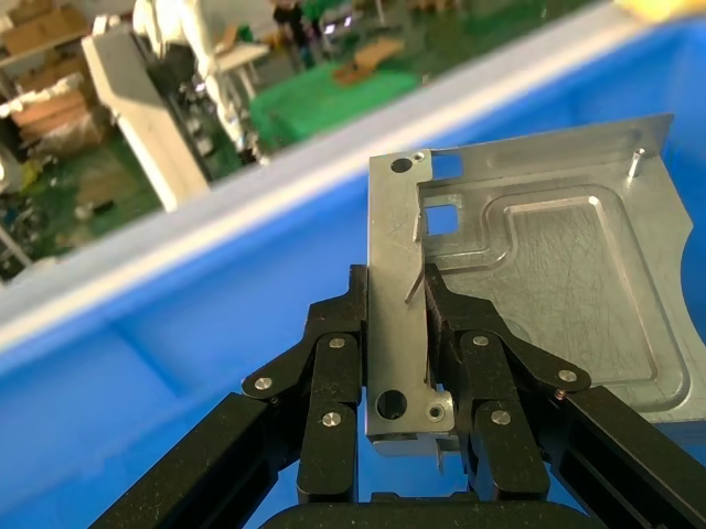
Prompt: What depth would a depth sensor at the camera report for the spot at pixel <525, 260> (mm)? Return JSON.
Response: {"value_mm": 188}

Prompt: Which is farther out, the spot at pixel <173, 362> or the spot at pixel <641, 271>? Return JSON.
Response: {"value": "spot at pixel <173, 362>"}

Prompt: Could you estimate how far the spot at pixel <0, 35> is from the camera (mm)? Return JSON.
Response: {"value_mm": 4263}

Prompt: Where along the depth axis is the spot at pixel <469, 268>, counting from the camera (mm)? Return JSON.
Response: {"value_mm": 190}

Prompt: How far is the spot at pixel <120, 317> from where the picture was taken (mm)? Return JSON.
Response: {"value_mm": 212}

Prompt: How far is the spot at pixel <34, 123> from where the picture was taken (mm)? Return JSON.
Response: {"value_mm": 4443}

